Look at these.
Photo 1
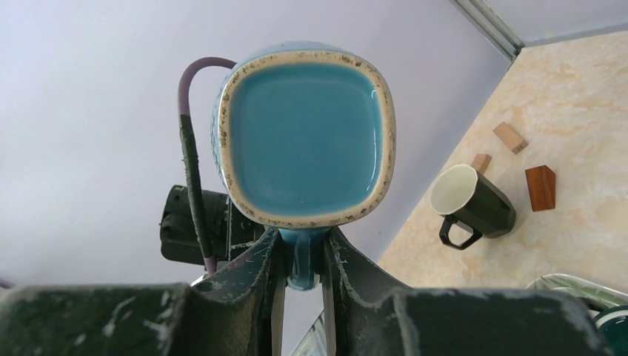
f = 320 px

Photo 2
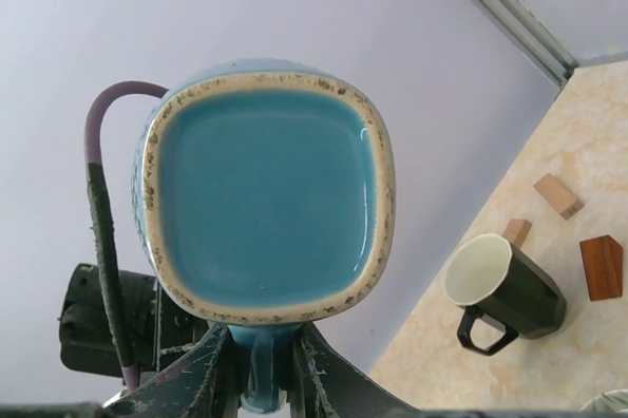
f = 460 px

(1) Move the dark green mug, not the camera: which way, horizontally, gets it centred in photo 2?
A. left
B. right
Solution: A.
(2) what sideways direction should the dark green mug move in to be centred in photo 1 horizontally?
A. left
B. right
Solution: A.
